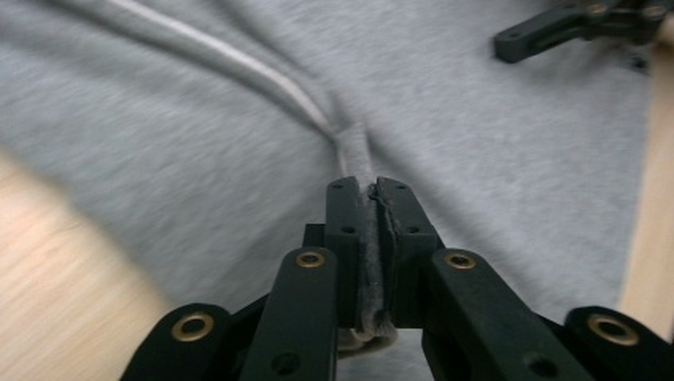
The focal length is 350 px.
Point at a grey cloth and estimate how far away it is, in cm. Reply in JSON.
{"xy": [188, 154], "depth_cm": 12.6}
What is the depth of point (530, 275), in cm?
15.3
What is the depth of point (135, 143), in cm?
12.2
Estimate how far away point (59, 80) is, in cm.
13.0
